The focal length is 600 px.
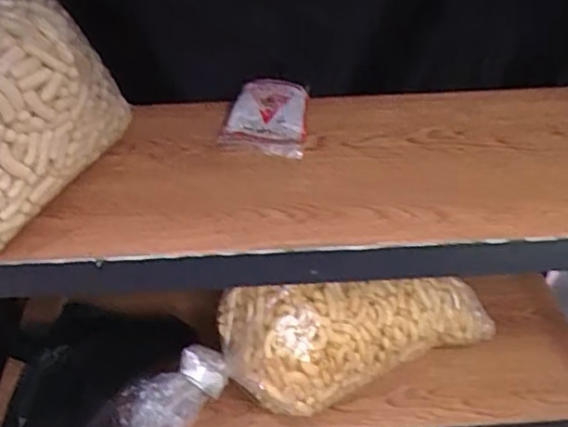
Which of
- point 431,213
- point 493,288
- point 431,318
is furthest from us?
point 493,288

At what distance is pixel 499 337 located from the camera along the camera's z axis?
1030 mm

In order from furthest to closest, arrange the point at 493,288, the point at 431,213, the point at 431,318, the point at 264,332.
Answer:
the point at 493,288, the point at 431,318, the point at 264,332, the point at 431,213

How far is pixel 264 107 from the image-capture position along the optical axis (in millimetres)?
797

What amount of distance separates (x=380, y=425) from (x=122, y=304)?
1.525 feet

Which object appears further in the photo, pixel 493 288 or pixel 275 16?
pixel 493 288

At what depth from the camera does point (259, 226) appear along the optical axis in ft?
2.138

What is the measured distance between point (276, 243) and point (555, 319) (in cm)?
68.3

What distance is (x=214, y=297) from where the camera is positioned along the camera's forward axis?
3.280 feet

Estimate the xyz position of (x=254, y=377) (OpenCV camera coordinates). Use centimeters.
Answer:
(-3.9, 21.8, 79.9)

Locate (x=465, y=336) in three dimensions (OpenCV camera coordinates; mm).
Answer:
(280, 190, 925)

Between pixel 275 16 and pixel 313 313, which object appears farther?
pixel 275 16

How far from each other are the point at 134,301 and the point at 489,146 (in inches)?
24.53

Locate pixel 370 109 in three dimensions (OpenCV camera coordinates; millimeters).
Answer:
(124, -148, 857)

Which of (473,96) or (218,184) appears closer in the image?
(218,184)

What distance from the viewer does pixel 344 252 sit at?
62.0cm

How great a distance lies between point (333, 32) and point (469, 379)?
0.576 m

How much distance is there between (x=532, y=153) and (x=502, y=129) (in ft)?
0.200

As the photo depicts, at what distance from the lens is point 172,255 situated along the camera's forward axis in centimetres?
60.7

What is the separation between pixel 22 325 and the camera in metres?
0.950

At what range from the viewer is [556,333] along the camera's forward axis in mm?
1050

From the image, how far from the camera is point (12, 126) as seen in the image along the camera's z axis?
1.780ft

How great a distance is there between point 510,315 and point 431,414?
0.928 feet
